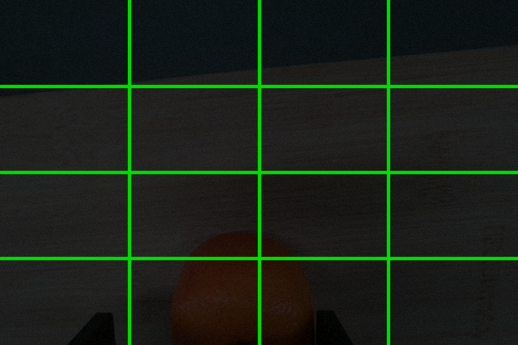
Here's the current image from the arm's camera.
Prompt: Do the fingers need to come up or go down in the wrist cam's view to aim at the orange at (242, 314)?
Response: Up.

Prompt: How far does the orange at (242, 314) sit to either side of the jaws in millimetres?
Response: Right by 12 mm.

